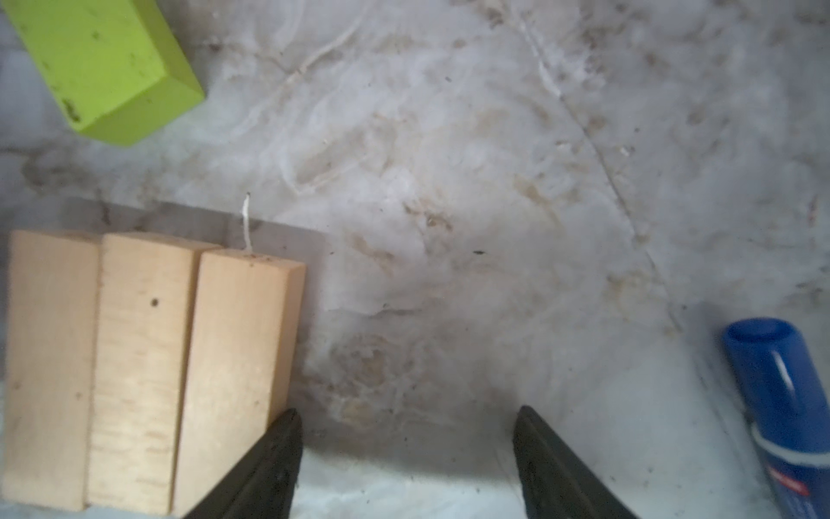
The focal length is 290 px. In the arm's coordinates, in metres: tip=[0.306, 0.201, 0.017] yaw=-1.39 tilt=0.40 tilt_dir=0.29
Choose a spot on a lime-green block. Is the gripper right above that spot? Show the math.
Lime-green block: at (110, 62)
Where the gripper would land: (405, 417)
Gap right in the picture ≈ -0.074 m
Gap up in the picture ≈ 0.098 m
Picture right, in the arm's axes = (cos(yaw), sin(yaw)) = (cos(-1.39), sin(-1.39)) = (0.180, -0.984)
Picture up, in the arm's axes = (-sin(yaw), cos(yaw)) = (0.984, 0.180)
Move = gap right × picture right + gap up × picture up = -0.074 × (0.180, -0.984) + 0.098 × (0.984, 0.180) = (0.083, 0.090) m
Target = tip + move = (0.306, 0.201) + (0.083, 0.090) = (0.389, 0.291) m
Distance to move = √(0.083² + 0.090²) = 0.122 m
Lined up (within 0.02 m)? 0.122 ≥ 0.02, so no
